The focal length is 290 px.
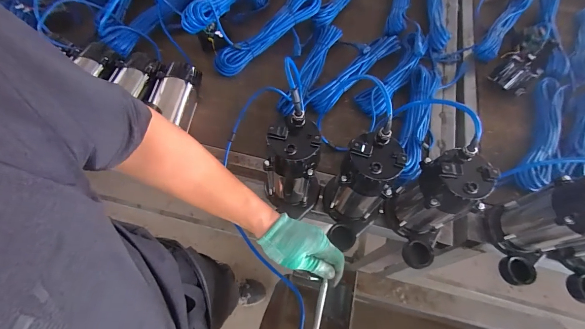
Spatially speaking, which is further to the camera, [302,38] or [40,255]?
[302,38]

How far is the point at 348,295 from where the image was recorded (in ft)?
1.789

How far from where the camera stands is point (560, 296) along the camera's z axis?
1.198m

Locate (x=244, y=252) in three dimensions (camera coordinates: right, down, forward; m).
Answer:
(-0.230, 0.421, 1.384)

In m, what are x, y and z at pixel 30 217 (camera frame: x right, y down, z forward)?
(-0.170, 0.035, 0.189)

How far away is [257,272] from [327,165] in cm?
80.5

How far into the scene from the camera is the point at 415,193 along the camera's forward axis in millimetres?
543

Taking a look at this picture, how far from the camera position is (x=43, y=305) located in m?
0.185

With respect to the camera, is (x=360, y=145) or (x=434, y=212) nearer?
(x=360, y=145)

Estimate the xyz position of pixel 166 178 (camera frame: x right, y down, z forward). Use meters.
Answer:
(-0.173, 0.019, 0.397)

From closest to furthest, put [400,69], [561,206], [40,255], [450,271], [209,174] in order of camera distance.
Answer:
[40,255] → [209,174] → [561,206] → [400,69] → [450,271]

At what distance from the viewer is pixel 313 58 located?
81.1cm

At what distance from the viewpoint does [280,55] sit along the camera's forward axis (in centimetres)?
84.2

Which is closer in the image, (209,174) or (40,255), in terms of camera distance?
(40,255)

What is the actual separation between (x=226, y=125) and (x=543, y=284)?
57.92 inches

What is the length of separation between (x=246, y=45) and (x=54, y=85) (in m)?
0.632

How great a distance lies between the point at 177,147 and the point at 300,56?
548mm

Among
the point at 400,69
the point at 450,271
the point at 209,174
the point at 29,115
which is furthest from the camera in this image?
the point at 450,271

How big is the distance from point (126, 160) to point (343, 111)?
569 millimetres

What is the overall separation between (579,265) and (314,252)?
56.9cm

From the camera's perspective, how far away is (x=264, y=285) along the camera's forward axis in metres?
1.253

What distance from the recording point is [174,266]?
396 millimetres

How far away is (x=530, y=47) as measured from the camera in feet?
2.684
